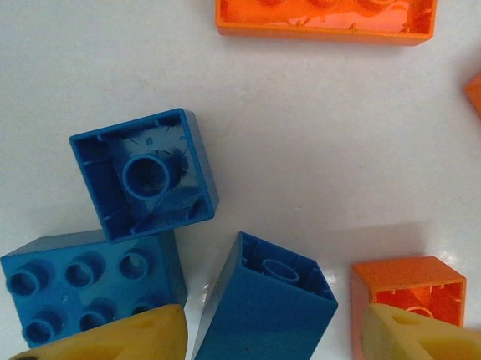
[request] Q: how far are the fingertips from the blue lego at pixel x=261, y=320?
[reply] 0.4 cm
